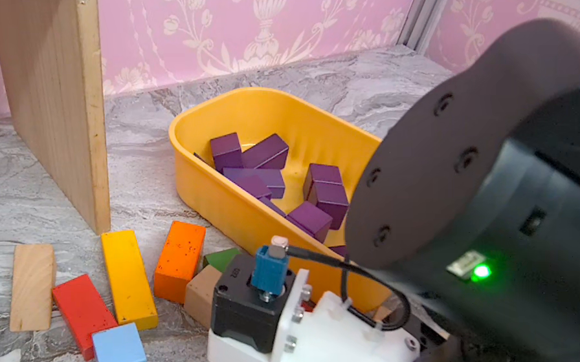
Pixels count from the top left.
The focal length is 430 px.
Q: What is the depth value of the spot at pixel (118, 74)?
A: 57.8 cm
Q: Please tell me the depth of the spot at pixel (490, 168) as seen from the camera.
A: 10.7 cm
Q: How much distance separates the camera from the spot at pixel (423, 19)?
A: 88.0 cm
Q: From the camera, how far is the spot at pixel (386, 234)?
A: 12.7 cm
